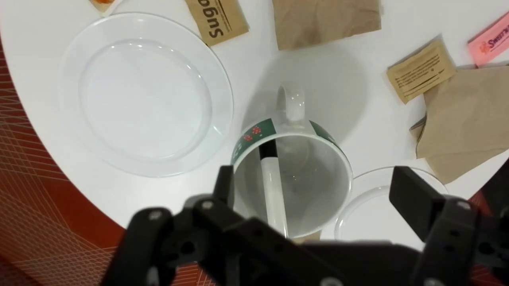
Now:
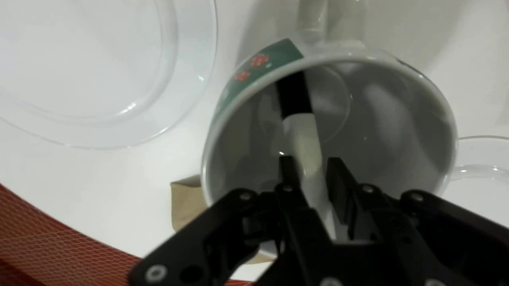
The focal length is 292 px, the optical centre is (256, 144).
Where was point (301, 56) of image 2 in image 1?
[275, 132]
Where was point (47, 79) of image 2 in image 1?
[133, 136]
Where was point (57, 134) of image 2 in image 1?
[132, 168]
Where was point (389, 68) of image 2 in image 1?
[313, 138]
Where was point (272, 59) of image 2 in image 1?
[262, 131]
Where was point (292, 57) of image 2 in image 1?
[271, 132]
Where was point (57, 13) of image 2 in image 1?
[146, 101]
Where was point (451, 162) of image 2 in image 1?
[351, 181]
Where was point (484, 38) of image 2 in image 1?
[383, 112]
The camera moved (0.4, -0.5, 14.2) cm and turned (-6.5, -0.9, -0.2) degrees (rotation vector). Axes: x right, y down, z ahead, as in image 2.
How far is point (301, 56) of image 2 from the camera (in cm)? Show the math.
Match in image 1: (275, 132)
Lens distortion: small
With the camera's turn undone = (275, 132) rotated by (6.5, 0.9, 0.2) degrees = (280, 99)
Shift in y = 99 - 56 = 43 px
Pixels from centre = 99 - 144 = -45 px
Depth = (focal length × move down - pixels from centre × move ahead) / shift = (292 × (-0.5) - (-45) × 14.2) / 43 = (-146 - (-639)) / 43 = 493 / 43 = 11.5 cm
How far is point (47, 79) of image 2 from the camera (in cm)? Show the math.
Match in image 1: (133, 136)
Lens distortion: small
With the camera's turn undone = (133, 136) rotated by (6.5, 0.9, 0.2) degrees = (137, 102)
Shift in x = 137 - 47 = 90 px
Pixels from centre = 137 - 256 = -119 px
Depth = (focal length × move right - pixels from centre × move ahead) / shift = (292 × 0.4 - (-119) × 14.2) / 90 = (116.8 - (-1689.8)) / 90 = 1806.6 / 90 = 20.1 cm
